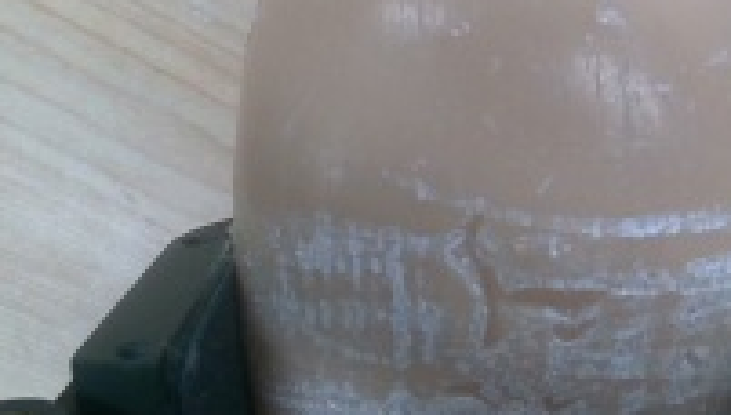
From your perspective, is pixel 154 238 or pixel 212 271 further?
pixel 154 238

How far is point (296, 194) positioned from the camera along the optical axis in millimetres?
74

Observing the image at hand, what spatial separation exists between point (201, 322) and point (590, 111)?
1.59 inches

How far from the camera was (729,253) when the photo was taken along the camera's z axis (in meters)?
0.071

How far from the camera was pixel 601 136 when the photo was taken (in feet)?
0.217

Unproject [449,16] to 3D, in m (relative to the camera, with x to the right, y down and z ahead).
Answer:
(0.007, -0.016, 0.067)

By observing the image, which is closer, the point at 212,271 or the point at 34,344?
the point at 212,271

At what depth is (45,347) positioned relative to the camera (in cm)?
16.3

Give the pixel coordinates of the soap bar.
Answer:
(507, 253)

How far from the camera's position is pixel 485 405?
72 mm

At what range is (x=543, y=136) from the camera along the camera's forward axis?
0.218 ft

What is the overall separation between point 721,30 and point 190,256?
0.059m

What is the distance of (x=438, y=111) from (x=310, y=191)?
0.55 inches

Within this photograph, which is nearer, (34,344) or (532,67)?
(532,67)

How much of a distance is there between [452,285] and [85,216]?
10.2cm

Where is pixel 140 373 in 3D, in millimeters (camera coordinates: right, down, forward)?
(-19, 14, 68)

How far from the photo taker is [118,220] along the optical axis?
0.153m

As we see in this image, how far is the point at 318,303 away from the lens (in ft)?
0.249
